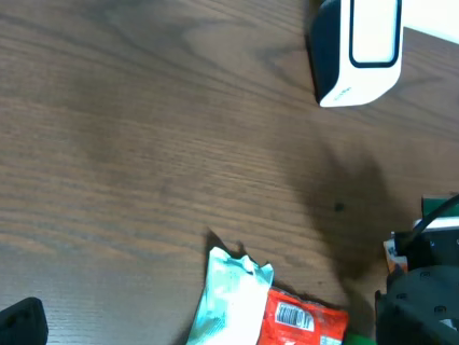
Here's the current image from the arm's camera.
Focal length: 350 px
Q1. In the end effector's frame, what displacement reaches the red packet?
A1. right by 99 millimetres; down by 213 millimetres; forward by 194 millimetres

